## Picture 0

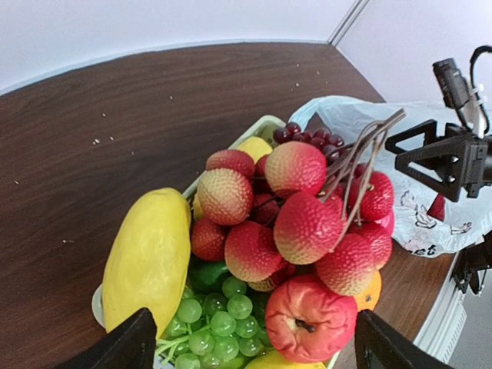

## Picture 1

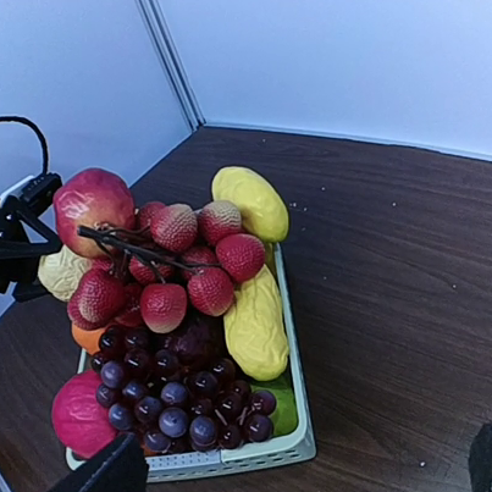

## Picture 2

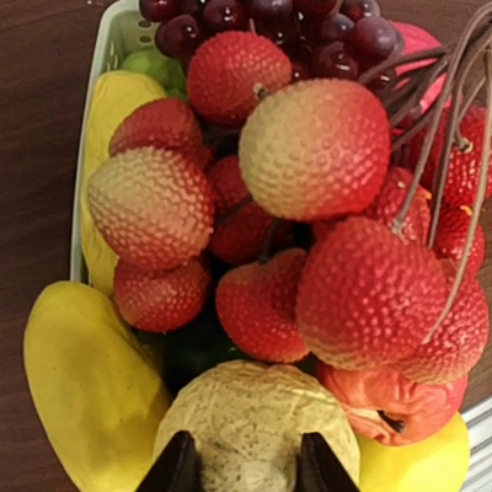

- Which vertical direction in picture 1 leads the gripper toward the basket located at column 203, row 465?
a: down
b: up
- a
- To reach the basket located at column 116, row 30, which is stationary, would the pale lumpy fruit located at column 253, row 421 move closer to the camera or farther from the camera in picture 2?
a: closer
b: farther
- b
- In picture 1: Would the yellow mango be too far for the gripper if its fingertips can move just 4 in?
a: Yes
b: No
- a
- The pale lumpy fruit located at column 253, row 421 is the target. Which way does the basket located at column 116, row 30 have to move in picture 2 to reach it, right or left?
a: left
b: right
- b
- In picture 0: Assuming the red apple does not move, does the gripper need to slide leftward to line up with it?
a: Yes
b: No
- b
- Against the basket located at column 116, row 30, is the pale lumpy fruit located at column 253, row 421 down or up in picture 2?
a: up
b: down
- b
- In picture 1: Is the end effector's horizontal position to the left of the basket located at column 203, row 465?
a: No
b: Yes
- a
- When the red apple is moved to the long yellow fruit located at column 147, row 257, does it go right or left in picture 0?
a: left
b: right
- a
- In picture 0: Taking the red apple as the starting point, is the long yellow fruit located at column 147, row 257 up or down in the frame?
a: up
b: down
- a
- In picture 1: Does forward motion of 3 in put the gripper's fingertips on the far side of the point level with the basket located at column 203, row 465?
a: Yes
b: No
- b
